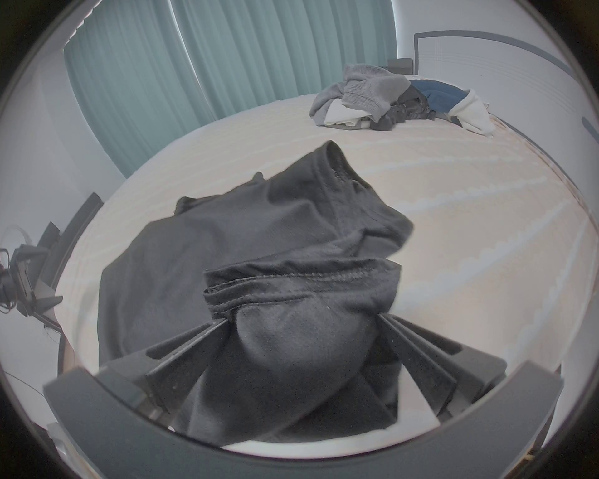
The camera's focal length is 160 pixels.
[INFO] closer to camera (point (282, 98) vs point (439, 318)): point (439, 318)
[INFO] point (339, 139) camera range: 0.253 m
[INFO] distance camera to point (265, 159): 0.256 m
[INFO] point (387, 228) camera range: 0.112 m
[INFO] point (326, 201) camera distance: 0.125 m
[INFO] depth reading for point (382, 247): 0.113 m
